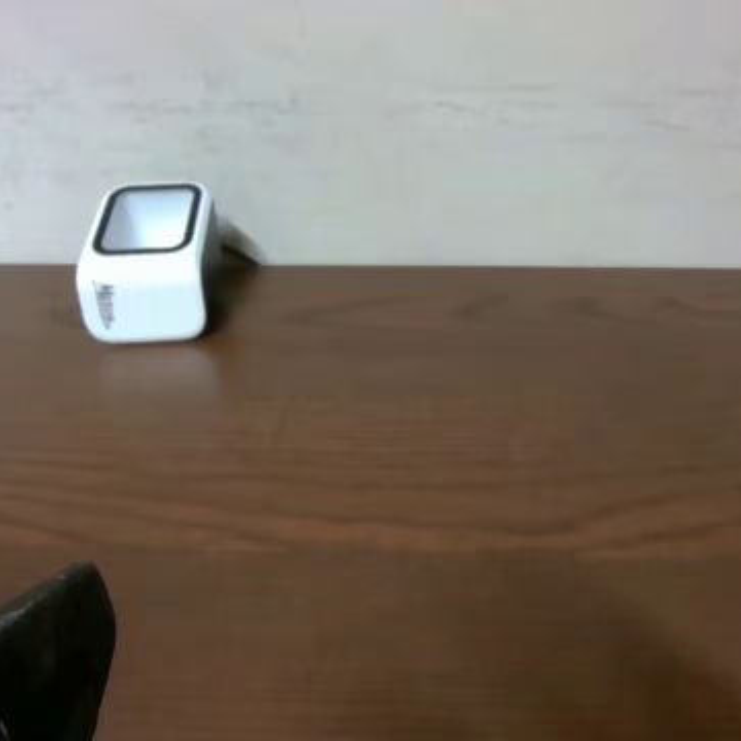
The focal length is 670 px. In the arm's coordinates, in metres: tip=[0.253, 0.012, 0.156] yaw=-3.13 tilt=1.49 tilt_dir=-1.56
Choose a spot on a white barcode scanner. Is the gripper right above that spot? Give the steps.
White barcode scanner: pixel (151, 256)
Going straight down, the gripper lands: below the image
Error right in the image: about -0.203 m
Error up in the image: about 0.379 m
Image right, in the arm's axes = (cos(yaw), sin(yaw)) = (cos(-3.13), sin(-3.13)) = (-1.000, -0.012)
Image up, in the arm's axes = (-sin(yaw), cos(yaw)) = (0.012, -1.000)
Move = error right * image right + error up * image up = -0.203 * (-1.000, -0.012) + 0.379 * (0.012, -1.000) = (0.208, -0.377) m
New position = tip + move = (0.253, 0.012) + (0.208, -0.377) = (0.461, -0.365) m
Distance to move = sqrt(0.208^2 + (-0.377)^2) = 0.431 m
Lined up (within 0.02 m)? 0.431 >= 0.02, so no
